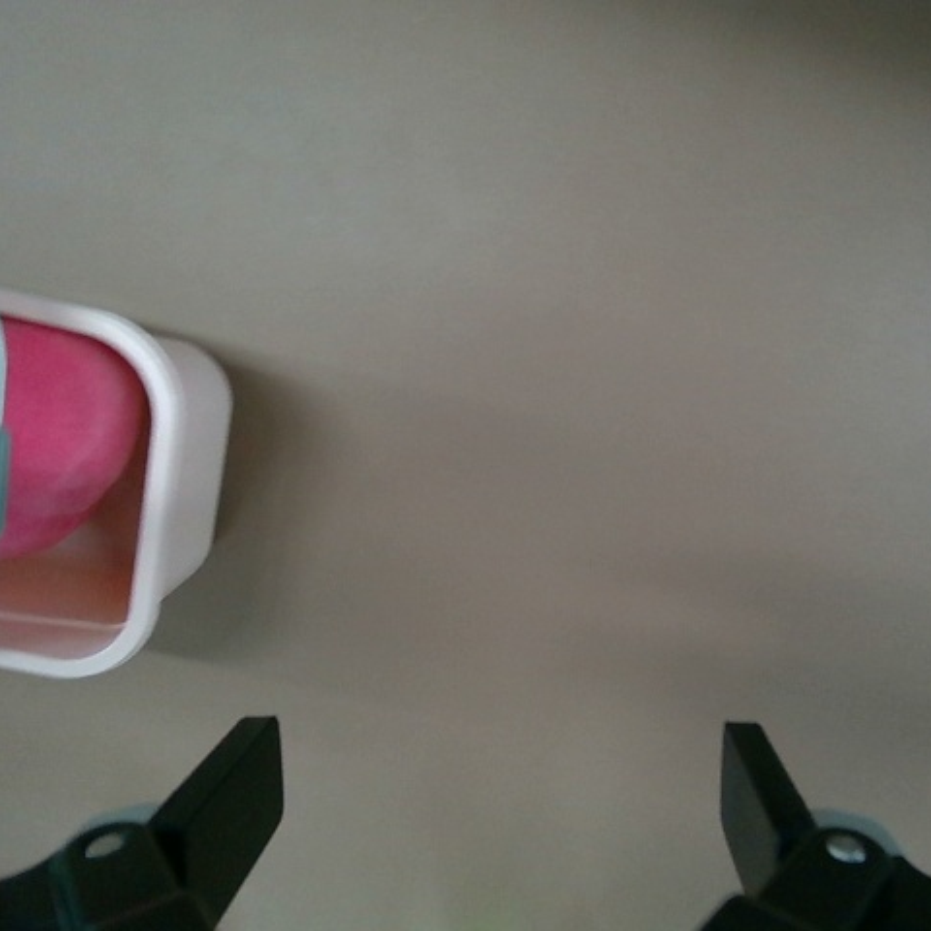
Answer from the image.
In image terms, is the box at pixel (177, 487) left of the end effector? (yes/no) Yes
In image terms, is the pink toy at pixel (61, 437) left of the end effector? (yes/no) Yes
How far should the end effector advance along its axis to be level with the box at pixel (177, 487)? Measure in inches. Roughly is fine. 13 in
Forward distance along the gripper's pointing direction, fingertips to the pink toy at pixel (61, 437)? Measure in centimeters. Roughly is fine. 30 cm
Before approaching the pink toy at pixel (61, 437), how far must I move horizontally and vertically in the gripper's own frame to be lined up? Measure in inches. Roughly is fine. Left 11 in / up 2 in
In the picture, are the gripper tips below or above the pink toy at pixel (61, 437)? Below
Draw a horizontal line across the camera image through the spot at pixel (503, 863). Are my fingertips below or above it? Above
